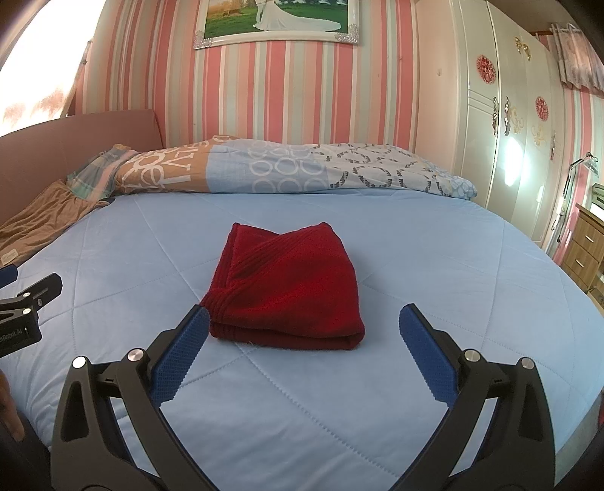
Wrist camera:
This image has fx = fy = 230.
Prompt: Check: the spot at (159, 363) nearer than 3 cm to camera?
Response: no

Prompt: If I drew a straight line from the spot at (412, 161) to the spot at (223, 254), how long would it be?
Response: Straight line: 111.6 cm.

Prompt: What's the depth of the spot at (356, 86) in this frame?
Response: Approximately 150.0 cm.

